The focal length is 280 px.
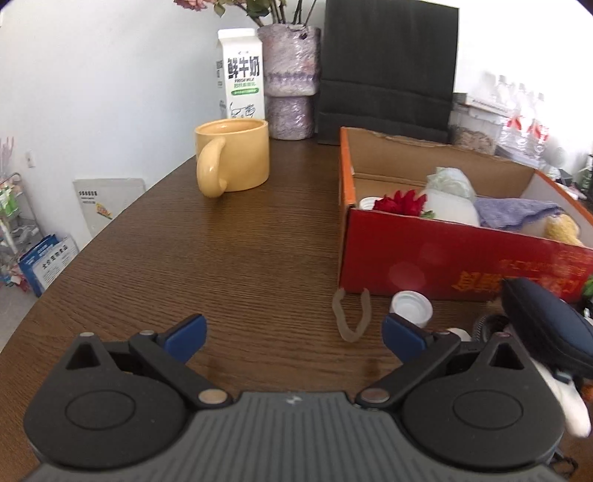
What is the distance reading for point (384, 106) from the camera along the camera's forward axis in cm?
44.6

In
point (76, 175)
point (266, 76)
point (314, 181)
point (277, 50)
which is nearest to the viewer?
point (314, 181)

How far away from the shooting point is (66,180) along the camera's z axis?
0.829 metres

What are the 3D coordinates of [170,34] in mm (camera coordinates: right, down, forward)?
(-314, -537, 490)

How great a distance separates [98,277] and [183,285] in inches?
3.58

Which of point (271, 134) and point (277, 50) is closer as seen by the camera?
point (277, 50)

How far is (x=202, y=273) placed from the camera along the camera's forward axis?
0.703ft

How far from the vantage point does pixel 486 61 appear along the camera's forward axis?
0.404 metres

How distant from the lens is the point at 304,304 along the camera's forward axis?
0.623 ft

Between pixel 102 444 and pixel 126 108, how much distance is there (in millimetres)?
870

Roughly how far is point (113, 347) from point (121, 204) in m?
0.955

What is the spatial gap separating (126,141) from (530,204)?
94.5cm

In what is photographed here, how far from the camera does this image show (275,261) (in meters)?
0.228

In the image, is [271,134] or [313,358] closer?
[313,358]

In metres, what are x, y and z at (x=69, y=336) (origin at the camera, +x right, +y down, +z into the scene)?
(-0.172, 0.068, 0.151)

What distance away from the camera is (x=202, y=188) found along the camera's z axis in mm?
276

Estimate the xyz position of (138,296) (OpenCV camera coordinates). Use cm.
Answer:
(-12.3, 3.8, 19.0)

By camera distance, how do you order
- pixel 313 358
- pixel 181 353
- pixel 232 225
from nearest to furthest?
pixel 181 353 → pixel 313 358 → pixel 232 225

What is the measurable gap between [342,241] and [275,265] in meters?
0.069

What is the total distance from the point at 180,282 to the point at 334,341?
0.126m

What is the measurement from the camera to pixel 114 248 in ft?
0.783

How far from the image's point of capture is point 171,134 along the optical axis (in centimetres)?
66.2

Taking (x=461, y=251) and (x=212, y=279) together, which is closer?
(x=461, y=251)
